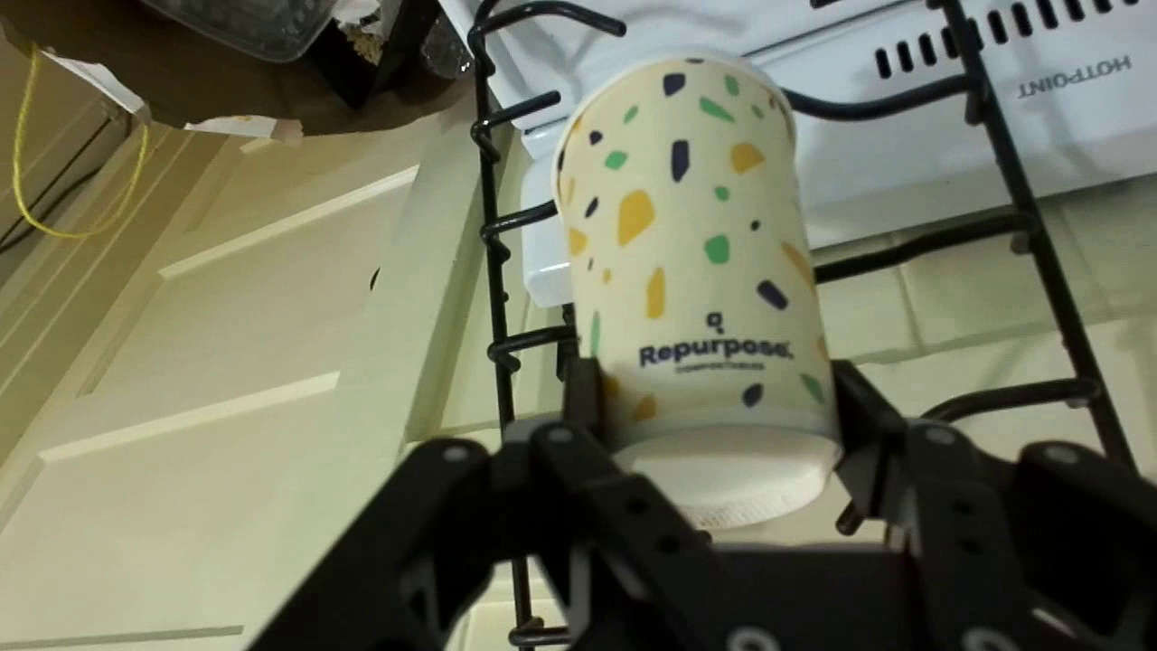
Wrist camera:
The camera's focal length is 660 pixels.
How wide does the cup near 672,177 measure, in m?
Maybe 0.061 m.

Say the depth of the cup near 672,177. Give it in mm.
The camera is 168 mm from the cup near 672,177.

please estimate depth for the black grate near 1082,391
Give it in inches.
Around 8.1 in.

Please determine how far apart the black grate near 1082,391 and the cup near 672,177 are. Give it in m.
0.148 m or so.

